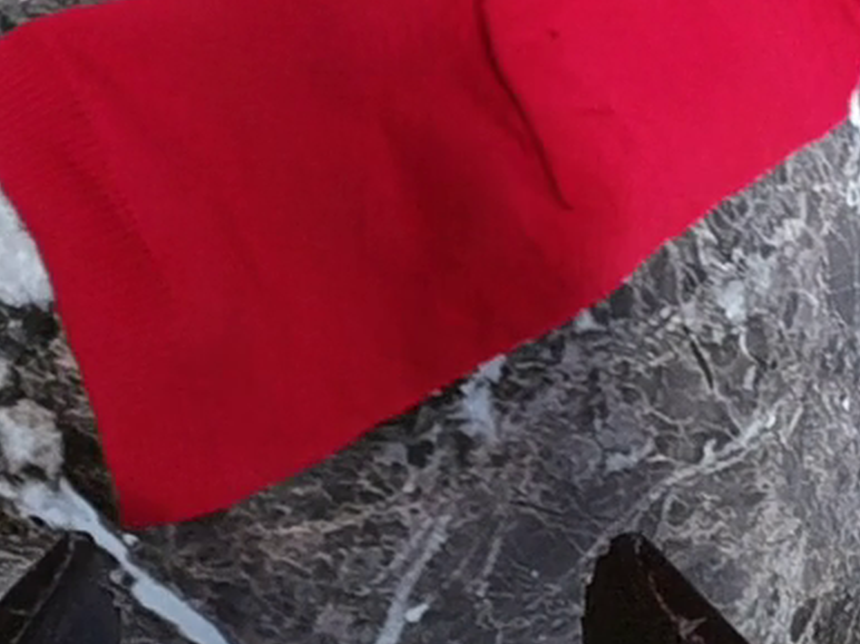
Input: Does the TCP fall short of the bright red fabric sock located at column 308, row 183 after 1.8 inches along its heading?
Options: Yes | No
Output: Yes
